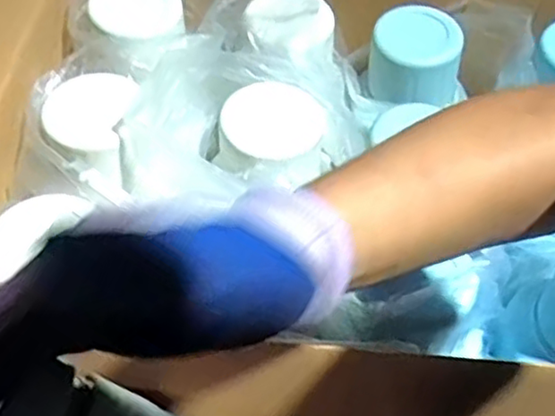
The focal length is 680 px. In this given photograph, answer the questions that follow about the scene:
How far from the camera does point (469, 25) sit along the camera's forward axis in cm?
85.2

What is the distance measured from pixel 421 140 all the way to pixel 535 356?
15.89 inches

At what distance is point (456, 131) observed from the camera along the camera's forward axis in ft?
1.036

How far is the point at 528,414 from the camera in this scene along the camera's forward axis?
54.8cm

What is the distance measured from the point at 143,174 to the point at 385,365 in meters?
0.290

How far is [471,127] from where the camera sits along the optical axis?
316 millimetres

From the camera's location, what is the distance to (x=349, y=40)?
1034mm

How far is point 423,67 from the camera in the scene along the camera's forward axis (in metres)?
0.752

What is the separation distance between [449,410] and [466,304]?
0.325 ft

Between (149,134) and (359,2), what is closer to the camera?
(149,134)

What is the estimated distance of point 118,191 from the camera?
0.650 meters

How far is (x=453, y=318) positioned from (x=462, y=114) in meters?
0.274

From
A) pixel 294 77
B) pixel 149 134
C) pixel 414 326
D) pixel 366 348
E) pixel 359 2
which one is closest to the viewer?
pixel 366 348

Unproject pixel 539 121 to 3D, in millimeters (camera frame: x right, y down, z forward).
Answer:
(127, -42, 324)

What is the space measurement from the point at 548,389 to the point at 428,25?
0.431 metres

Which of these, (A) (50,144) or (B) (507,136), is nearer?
(B) (507,136)

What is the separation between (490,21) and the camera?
83.0cm

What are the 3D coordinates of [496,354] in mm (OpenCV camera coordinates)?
(214, 143, 642)

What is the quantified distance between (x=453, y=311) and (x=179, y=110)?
37.1 cm

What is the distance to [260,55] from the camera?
718 millimetres

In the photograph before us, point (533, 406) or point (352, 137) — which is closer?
point (533, 406)

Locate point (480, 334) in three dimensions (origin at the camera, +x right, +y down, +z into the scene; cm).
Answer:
(19.6, 12.2, 63.9)

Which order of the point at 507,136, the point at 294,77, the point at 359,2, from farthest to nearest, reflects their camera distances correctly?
the point at 359,2, the point at 294,77, the point at 507,136
